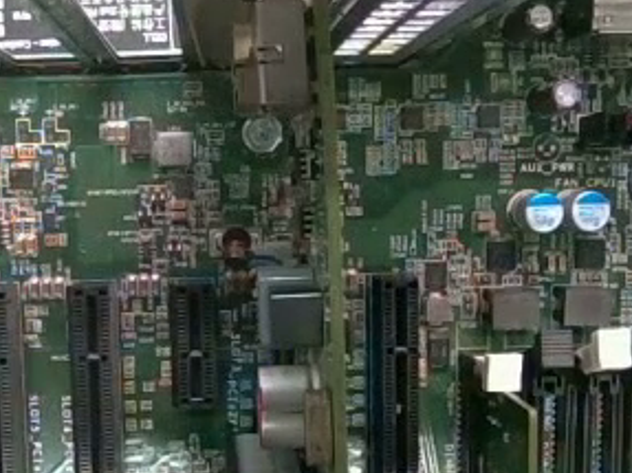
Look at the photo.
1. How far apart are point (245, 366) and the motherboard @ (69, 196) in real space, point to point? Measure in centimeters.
Around 5.1 cm.
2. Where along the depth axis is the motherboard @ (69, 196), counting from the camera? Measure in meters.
Close to 0.175 m.
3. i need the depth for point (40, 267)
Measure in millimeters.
Point (40, 267) sits about 175 mm away.
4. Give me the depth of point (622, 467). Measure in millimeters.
Maybe 188 mm.
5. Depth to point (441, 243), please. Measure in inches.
Roughly 7.3 in.
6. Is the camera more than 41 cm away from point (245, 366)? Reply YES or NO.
NO
